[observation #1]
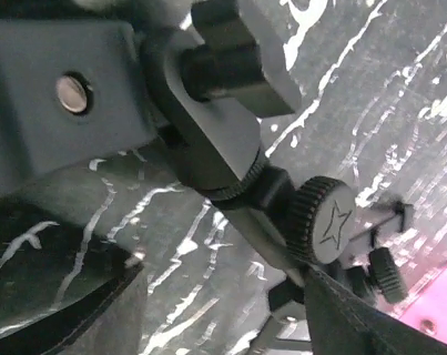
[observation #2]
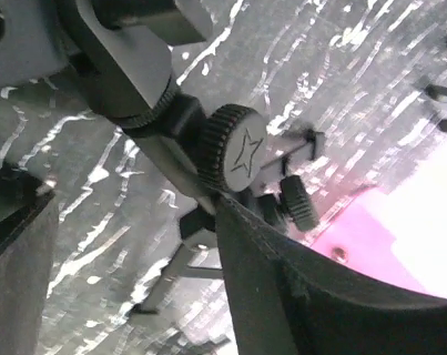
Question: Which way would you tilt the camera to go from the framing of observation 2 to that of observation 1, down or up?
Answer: up

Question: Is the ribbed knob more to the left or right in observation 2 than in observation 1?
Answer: left

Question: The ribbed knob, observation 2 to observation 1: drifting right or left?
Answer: right

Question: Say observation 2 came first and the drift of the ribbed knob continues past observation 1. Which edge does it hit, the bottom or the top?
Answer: the bottom

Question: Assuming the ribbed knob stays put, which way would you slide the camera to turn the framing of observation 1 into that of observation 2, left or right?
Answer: right

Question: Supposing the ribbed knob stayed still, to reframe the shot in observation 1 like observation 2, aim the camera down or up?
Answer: down

